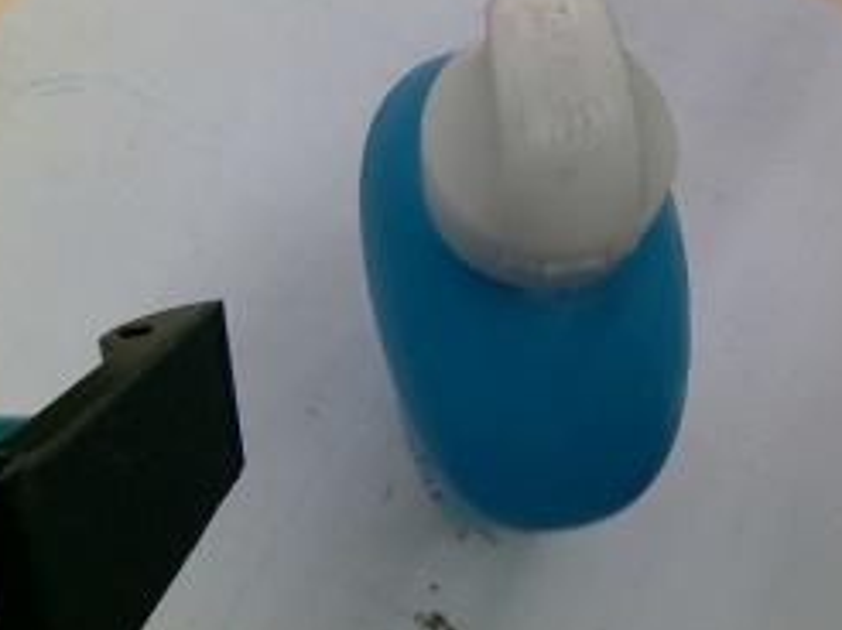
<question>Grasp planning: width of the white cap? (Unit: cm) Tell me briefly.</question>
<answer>The white cap is roughly 3.1 centimetres across.</answer>
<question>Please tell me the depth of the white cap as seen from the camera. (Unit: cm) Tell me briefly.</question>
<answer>The white cap lies at roughly 8.3 centimetres from the camera.</answer>
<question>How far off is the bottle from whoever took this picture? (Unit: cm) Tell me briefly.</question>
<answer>The estimated depth of the bottle from the camera is 8.6 centimetres.</answer>
